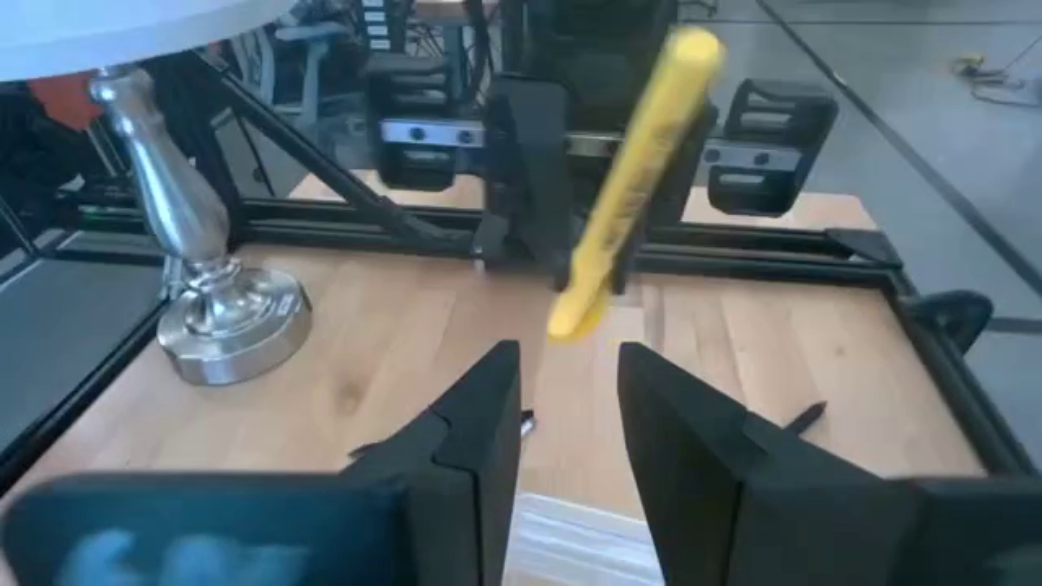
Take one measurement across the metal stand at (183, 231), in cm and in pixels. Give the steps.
True size ≈ 25.2 cm
Endpoints: (97, 80), (263, 371)
Size in the image = √((263 - 97)² + (371 - 80)²) = 335 px
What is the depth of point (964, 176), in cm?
263.7
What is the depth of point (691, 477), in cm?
7.1
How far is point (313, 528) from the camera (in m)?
0.035
